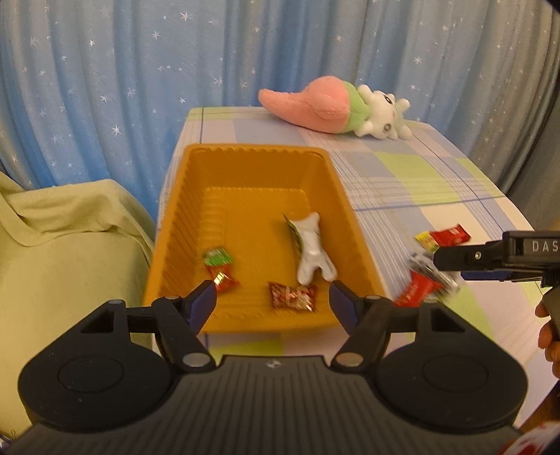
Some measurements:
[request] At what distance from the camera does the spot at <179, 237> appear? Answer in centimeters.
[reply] 26.9
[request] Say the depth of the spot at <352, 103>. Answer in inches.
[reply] 19.9
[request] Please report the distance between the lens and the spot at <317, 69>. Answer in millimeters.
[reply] 676
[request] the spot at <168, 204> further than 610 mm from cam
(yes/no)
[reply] No
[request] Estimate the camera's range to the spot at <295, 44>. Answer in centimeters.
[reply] 65.6
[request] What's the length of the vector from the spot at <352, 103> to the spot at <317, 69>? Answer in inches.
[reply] 10.5
